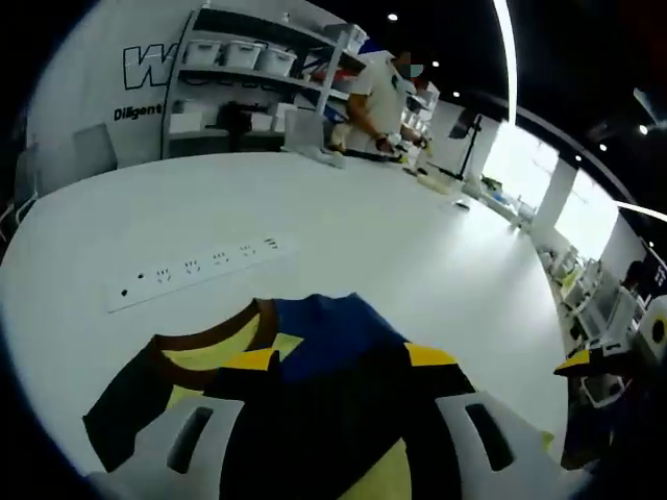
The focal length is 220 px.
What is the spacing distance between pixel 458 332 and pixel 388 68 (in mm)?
1492

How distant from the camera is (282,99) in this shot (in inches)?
87.54

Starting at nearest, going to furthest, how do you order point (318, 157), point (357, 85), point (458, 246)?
point (458, 246) → point (318, 157) → point (357, 85)

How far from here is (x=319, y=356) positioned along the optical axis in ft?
0.615

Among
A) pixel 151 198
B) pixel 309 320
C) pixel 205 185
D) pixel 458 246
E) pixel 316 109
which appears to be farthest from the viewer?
pixel 316 109

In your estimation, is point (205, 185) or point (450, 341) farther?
point (205, 185)

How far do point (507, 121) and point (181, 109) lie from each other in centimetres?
610.1

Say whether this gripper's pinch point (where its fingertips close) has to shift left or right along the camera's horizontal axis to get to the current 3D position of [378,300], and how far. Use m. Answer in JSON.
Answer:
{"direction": "right", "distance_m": 0.055}

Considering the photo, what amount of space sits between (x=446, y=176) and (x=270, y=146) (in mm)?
1942

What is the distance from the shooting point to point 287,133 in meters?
1.628

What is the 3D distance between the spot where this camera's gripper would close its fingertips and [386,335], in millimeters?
115

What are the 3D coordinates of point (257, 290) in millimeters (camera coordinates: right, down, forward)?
(-93, 47, 241)

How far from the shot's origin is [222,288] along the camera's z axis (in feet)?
0.742

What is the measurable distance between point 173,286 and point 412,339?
28.7 cm

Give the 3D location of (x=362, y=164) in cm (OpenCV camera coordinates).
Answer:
(12.4, -45.3, 110.5)

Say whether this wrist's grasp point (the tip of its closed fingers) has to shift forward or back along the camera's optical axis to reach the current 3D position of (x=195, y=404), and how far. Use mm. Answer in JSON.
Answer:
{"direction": "back", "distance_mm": 74}

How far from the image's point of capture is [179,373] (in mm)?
127

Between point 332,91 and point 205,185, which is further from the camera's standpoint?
point 332,91

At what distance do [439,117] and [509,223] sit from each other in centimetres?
497.6

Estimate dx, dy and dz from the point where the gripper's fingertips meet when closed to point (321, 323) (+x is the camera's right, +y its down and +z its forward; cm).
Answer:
(-1.5, 2.6, 9.5)

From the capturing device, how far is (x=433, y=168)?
1655 mm

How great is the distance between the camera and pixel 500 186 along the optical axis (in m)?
2.907

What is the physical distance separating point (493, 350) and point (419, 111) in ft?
15.612

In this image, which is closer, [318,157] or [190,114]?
[318,157]

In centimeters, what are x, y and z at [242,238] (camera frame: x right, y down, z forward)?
(-14.6, -1.8, 31.3)

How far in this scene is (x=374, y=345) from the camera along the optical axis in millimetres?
208

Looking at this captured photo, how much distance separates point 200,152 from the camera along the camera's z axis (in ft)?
5.651
